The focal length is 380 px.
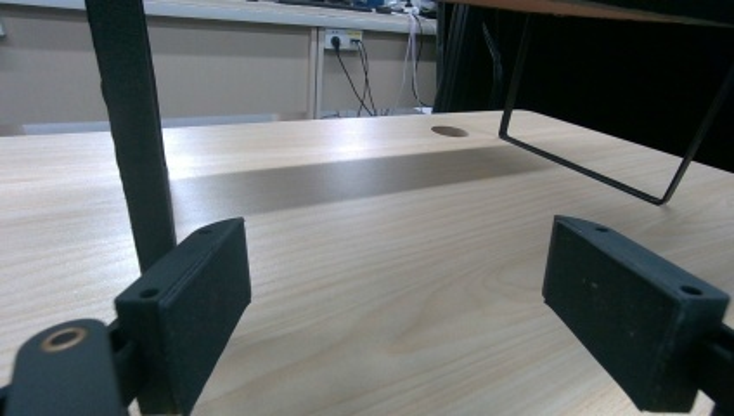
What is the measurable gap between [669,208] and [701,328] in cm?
45.4

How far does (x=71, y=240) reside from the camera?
10.37 inches

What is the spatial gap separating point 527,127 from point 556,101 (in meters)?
0.56

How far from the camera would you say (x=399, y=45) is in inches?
60.04

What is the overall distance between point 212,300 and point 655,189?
0.56 m

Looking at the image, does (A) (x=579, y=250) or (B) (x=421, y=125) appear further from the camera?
(B) (x=421, y=125)

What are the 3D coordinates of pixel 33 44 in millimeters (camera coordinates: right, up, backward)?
(-905, 446, -1014)

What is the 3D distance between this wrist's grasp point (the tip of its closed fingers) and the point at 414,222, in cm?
22.3

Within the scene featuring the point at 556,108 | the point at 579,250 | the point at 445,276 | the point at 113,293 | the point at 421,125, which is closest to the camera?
the point at 579,250

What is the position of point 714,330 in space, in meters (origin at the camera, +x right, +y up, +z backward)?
(0.061, -0.021, -0.066)

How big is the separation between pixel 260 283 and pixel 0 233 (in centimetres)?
19.1

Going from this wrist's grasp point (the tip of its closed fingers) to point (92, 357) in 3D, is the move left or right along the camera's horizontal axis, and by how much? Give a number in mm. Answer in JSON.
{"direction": "left", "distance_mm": 49}

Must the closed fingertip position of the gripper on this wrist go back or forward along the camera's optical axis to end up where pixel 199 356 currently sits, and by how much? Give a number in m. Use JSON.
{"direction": "back", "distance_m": 0.039}

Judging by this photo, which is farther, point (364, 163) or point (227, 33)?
point (227, 33)

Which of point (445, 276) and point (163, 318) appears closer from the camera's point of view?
point (163, 318)

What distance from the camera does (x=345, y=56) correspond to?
143.5cm

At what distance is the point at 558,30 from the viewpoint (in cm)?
110.6

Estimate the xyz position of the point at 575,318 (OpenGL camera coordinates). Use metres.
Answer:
(0.051, -0.027, -0.092)

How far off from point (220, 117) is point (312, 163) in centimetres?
103.8

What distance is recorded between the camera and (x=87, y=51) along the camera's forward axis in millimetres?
1073

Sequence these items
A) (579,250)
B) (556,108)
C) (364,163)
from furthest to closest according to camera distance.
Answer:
(556,108)
(364,163)
(579,250)

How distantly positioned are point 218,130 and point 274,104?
3.111 ft

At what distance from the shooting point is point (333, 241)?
29.6cm

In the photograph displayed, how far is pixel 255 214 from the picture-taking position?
0.32 metres

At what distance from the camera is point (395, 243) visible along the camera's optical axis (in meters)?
0.30

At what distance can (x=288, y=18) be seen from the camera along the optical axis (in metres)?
1.26

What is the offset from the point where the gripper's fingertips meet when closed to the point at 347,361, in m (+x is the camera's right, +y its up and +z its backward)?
(-0.020, -0.072, -0.083)
